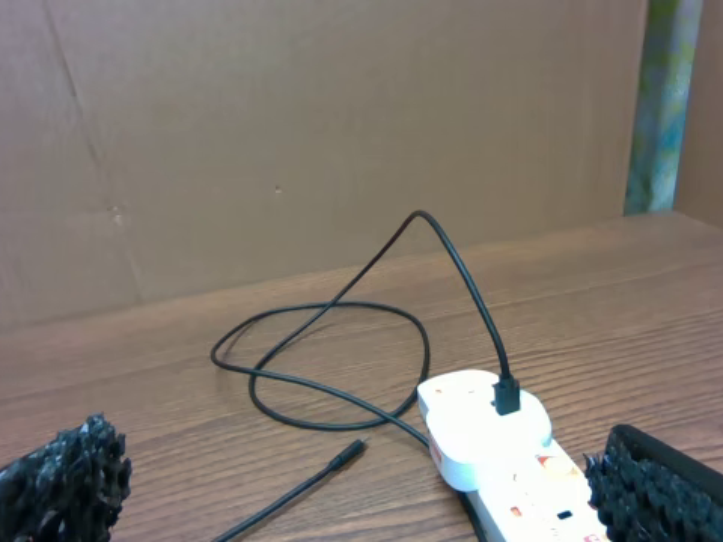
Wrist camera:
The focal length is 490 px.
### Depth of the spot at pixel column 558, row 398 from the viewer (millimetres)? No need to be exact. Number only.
363

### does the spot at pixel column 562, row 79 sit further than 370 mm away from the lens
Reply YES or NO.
YES

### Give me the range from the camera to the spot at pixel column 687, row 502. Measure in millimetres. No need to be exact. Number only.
70

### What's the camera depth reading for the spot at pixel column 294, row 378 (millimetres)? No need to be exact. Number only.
410

